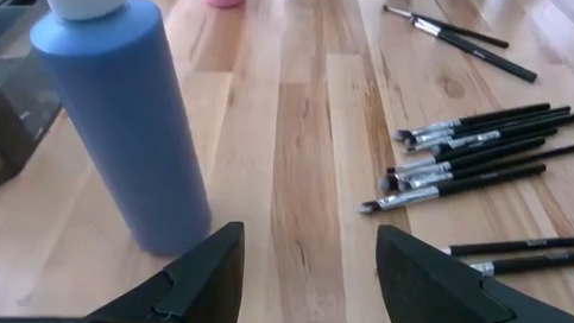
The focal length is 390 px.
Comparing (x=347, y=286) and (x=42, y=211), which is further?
(x=42, y=211)

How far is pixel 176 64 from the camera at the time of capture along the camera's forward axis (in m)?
0.382

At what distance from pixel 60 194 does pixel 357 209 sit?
0.206 m

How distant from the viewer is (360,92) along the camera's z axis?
342 mm

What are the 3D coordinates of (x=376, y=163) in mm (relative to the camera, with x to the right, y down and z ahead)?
(65, 2, 281)

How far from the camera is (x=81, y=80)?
0.463 ft

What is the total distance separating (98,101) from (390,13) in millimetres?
385

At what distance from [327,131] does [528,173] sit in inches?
5.69

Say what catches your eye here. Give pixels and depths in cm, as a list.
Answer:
- tall blue paint bottle [123, 119]: 15.6 cm

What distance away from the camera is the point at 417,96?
0.336 m

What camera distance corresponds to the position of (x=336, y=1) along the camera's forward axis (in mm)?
473

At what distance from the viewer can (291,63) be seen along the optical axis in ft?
1.241

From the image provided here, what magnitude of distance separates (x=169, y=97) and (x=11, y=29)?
1.339 feet

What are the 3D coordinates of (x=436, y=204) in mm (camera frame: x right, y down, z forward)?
(98, 29, 253)

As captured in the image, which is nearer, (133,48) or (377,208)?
(133,48)

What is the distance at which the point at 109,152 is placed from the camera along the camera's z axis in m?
0.169

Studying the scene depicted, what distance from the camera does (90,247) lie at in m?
0.234

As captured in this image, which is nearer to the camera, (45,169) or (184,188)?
(184,188)
